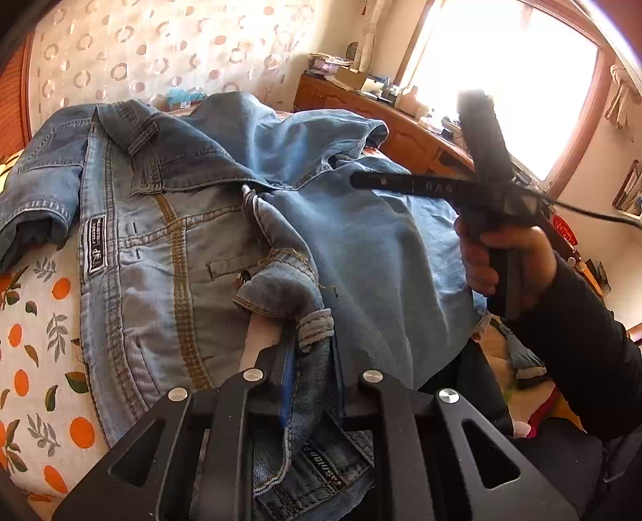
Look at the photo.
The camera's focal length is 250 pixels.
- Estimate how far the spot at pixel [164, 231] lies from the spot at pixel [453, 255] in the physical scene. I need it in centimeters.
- 29.4 centimetres.
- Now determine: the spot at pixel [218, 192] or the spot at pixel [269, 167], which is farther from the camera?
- The spot at pixel [269, 167].
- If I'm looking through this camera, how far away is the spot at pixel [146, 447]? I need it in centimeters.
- 4.4 centimetres.
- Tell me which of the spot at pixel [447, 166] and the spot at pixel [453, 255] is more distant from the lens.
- The spot at pixel [447, 166].
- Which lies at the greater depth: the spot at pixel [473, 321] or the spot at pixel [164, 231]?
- The spot at pixel [473, 321].
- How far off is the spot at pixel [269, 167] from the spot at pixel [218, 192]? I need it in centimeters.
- 6.8 centimetres.
